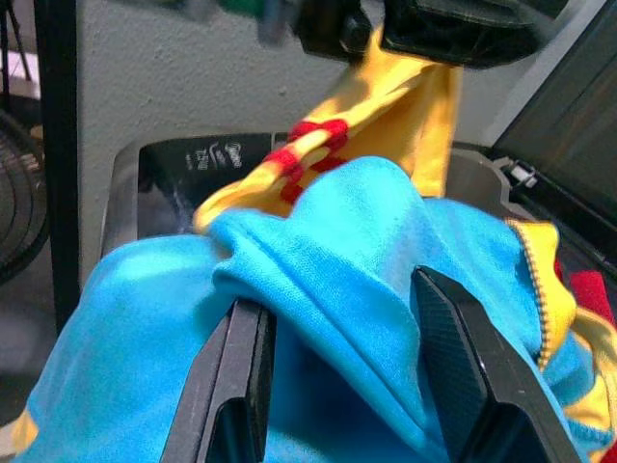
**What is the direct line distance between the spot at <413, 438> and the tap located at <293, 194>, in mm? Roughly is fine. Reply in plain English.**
I can't answer that: there isn't a tap in the photo.

**How far would I have to move to get from the spot at <203, 116> to the spot at <477, 272> in a straight line, in mm? Roughly is fine. Reply in plain English.**
Estimated: 435 mm.

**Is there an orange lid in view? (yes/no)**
No.

**How far would I have to move to get from the blue fabric located at <337, 231> to the spot at <184, 288> in a straight line, in mm? Roughly is fine. Reply in plain English.**
Just about 55 mm.

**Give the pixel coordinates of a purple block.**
This image doesn't seem to have a purple block in it.

**I'd like to know the distance between the spot at <147, 43> and the spot at <377, 217>. Measure in mm. Roughly is fine. Reply in plain English.**
approx 415 mm

